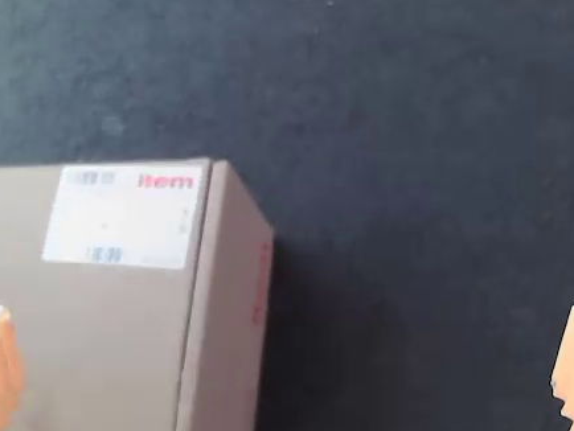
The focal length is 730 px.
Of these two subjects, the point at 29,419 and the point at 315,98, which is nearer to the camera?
the point at 29,419

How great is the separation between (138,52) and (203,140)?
0.086 metres

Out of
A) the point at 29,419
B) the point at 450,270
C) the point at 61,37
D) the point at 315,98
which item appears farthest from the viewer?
the point at 61,37

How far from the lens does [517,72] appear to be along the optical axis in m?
0.380

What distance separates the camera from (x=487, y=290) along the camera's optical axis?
33.9 cm

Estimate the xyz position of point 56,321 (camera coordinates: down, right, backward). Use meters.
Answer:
(0.044, -0.095, -0.284)

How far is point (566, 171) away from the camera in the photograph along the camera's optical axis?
351 millimetres

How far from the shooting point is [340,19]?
0.420 meters

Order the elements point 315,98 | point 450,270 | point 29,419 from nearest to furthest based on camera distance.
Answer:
point 29,419, point 450,270, point 315,98

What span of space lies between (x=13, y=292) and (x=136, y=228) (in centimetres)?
6.4

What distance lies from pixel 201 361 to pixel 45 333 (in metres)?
0.069

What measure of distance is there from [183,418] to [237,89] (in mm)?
215

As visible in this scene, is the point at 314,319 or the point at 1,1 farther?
the point at 1,1

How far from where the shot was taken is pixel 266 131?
401mm

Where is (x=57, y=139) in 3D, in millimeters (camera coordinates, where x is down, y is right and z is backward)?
(-47, -143, -434)

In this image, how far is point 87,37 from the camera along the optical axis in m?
0.462

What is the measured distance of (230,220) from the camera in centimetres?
30.0

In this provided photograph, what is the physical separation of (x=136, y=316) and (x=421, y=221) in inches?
6.08

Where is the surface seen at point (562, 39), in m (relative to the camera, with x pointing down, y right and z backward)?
(-0.101, 0.159, -0.381)

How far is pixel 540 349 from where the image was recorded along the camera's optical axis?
1.055ft

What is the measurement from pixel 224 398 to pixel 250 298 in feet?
0.177

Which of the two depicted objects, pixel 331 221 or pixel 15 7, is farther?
pixel 15 7

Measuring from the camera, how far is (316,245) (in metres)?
0.368
